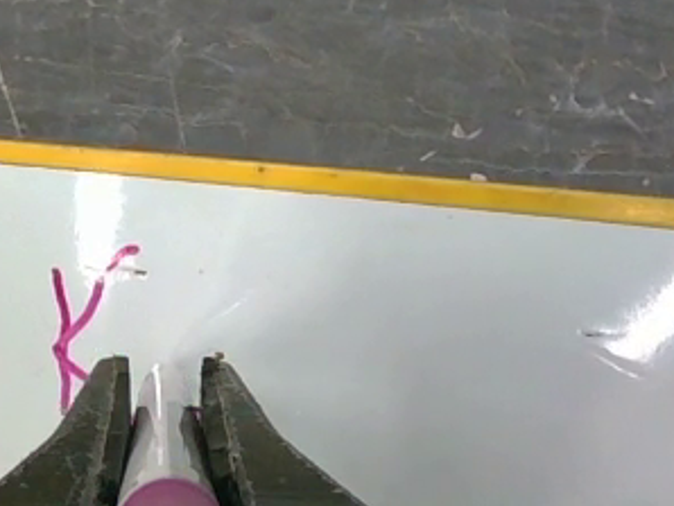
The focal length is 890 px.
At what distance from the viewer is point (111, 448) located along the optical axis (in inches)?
4.12

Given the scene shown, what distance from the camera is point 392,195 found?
0.657 ft

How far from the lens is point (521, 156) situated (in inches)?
15.10

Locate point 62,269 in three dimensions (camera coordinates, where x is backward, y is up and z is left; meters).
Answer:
(-0.216, -0.004, 0.069)

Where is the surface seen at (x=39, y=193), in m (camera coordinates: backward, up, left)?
(-0.214, 0.015, 0.074)

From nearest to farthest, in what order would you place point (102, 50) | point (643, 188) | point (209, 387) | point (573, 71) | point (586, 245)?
point (209, 387) < point (586, 245) < point (643, 188) < point (573, 71) < point (102, 50)

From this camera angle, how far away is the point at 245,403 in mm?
124

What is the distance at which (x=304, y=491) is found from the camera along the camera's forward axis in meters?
0.09

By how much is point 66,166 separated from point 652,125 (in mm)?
262

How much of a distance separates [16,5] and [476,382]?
35.5 centimetres

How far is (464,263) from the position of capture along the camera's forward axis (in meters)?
0.20

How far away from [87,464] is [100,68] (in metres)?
0.36

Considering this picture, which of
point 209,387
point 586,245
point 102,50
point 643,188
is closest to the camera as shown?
point 209,387

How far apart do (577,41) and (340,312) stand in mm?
253

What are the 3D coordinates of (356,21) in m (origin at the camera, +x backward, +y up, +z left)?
(-0.427, 0.109, -0.008)

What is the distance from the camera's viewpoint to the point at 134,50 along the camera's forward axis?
16.87 inches

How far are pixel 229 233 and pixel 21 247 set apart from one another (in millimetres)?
56

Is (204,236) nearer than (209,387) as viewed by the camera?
No

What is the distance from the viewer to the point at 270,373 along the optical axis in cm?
21.1

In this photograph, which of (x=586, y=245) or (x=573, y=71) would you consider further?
(x=573, y=71)

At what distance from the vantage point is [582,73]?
0.40 m

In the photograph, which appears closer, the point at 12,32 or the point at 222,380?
the point at 222,380

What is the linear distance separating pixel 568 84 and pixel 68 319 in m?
0.26
